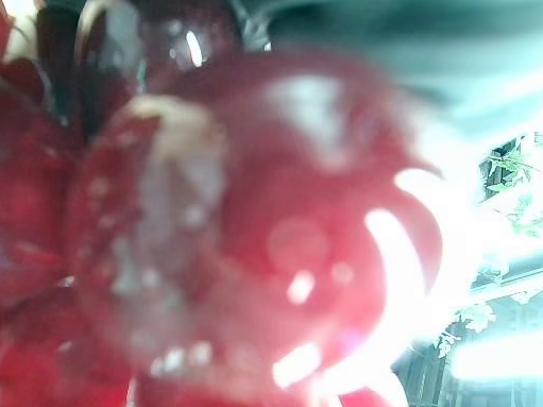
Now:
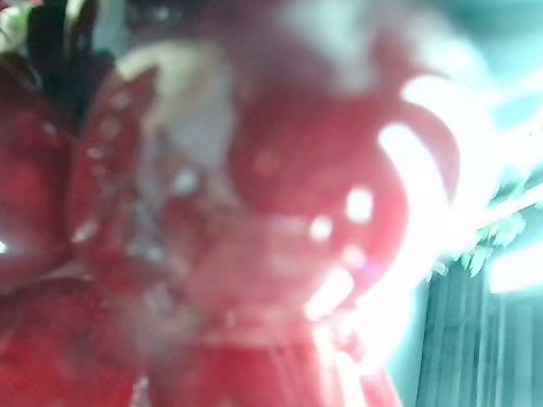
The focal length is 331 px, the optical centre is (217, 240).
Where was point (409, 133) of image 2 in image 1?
moved
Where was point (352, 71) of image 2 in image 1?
moved
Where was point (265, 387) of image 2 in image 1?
moved
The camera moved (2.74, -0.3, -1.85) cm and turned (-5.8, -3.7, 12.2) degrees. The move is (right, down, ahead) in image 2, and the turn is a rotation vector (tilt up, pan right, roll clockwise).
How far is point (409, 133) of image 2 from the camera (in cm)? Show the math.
Match in image 1: it moved, so can't triangulate
Depth ~ 6.2 cm
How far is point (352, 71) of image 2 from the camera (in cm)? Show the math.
Match in image 1: it moved, so can't triangulate
Depth ~ 6.2 cm
